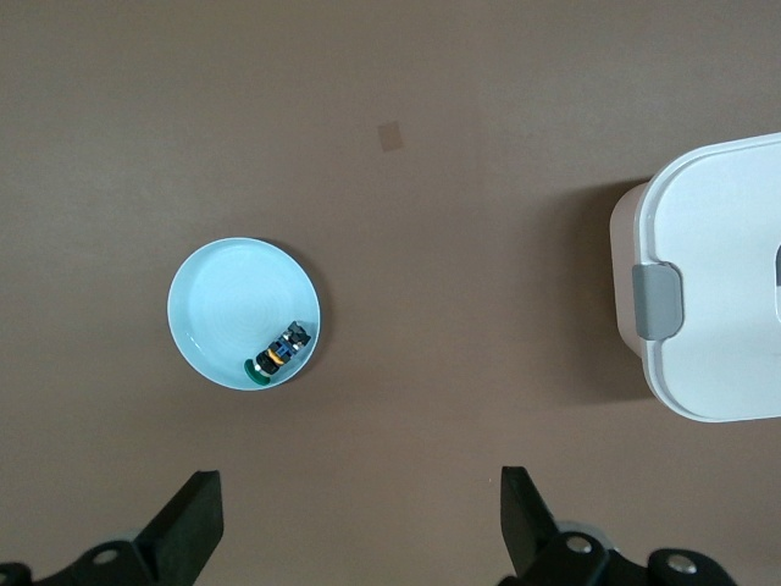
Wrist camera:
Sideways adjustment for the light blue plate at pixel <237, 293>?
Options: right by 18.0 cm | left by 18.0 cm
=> left by 18.0 cm
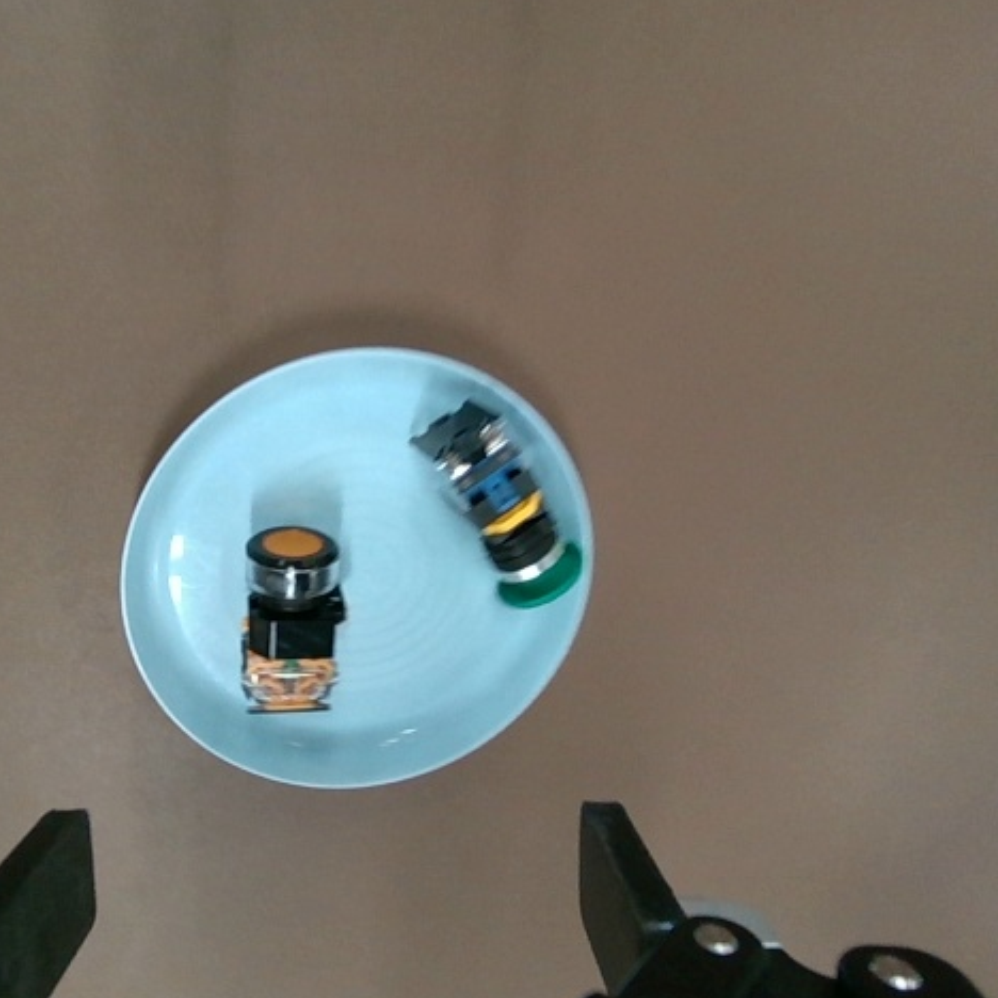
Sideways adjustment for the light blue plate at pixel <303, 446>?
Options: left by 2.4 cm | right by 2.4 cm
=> left by 2.4 cm
